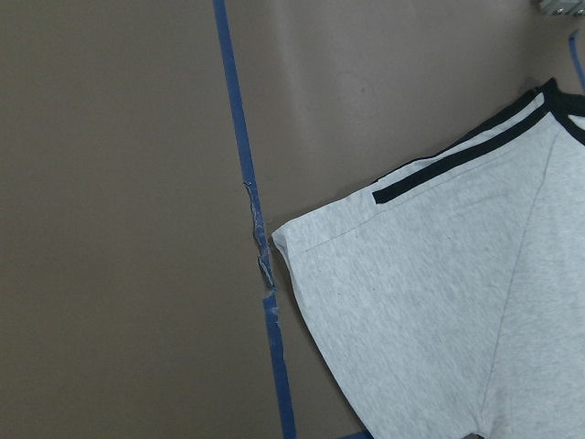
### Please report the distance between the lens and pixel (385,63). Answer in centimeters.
41.0

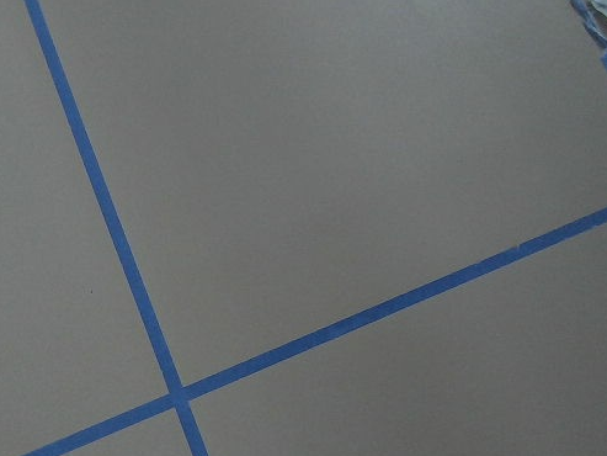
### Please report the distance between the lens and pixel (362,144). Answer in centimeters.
44.1

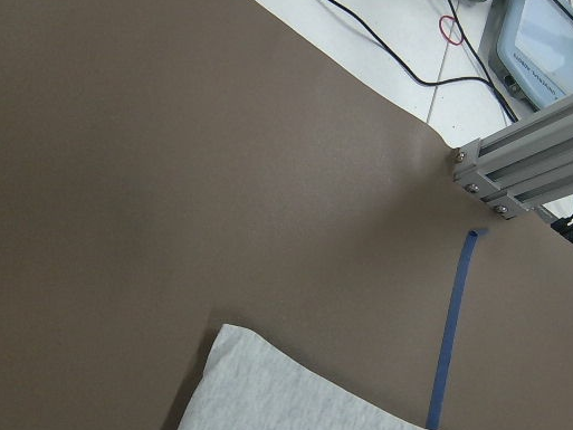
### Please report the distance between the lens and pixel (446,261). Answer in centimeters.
37.7

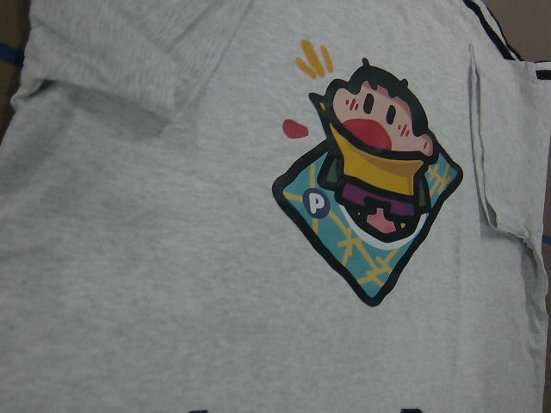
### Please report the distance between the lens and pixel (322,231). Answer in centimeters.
31.0

